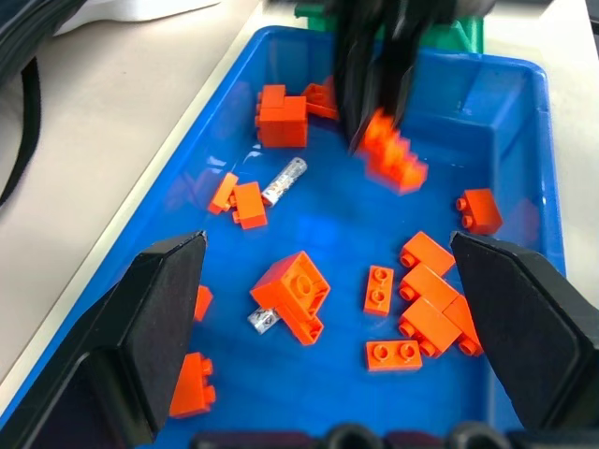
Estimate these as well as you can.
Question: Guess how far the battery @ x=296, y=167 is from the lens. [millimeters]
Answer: It's 275 mm away.

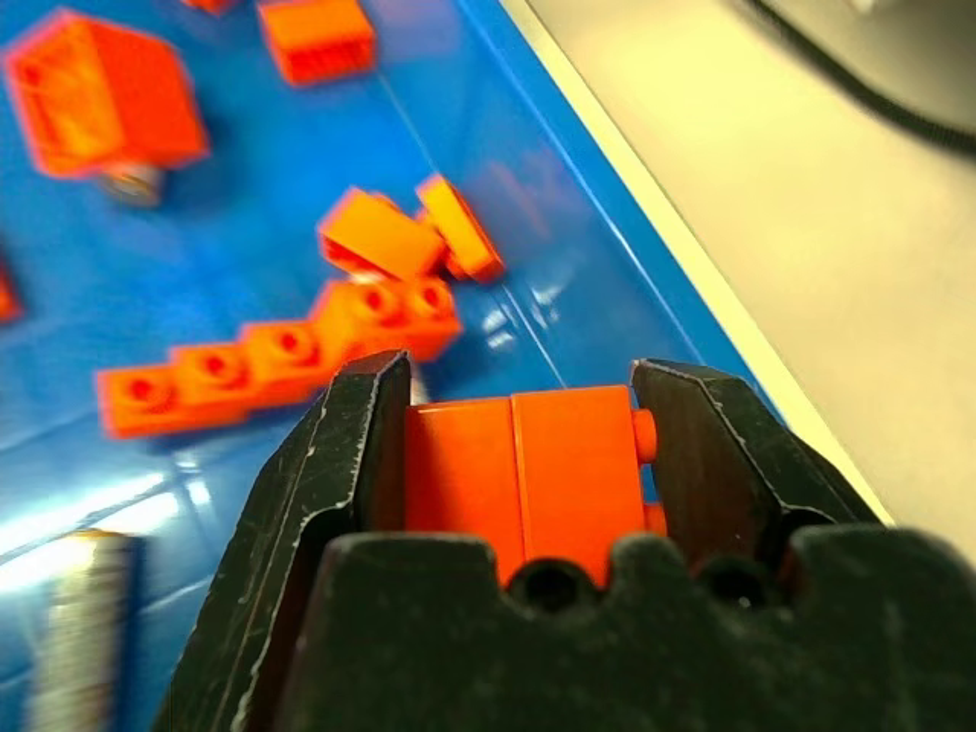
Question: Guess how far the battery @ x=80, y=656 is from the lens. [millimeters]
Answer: It's 129 mm away.

